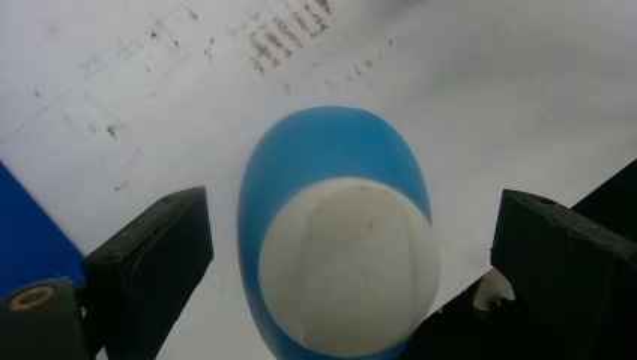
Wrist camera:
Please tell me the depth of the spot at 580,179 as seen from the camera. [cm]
25.3

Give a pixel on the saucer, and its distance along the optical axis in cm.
Saucer not visible

